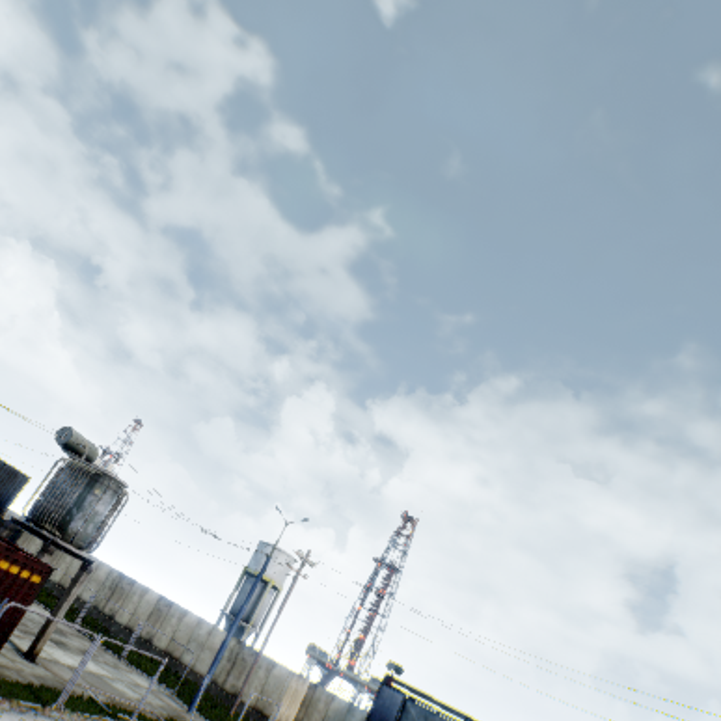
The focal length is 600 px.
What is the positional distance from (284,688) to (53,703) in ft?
71.3

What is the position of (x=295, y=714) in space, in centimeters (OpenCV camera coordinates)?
(-431, 2255, 3640)

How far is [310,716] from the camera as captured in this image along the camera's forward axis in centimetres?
3628

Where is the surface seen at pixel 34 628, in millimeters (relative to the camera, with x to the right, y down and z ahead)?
(-14579, 12093, 24635)

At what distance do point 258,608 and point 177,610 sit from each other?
18537 mm

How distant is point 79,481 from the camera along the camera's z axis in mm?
19986

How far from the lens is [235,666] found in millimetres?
35766

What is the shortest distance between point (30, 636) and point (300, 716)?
66.1 ft

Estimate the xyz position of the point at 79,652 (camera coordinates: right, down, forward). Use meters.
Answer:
(-12.71, 13.29, 25.02)

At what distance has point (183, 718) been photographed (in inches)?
949

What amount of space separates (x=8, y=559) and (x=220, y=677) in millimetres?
24862

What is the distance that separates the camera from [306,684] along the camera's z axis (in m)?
37.0

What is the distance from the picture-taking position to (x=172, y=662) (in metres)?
36.6

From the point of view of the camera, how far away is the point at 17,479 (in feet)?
119

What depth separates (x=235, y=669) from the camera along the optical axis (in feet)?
117

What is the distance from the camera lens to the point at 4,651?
59.4 ft

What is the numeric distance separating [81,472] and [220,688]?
2214cm
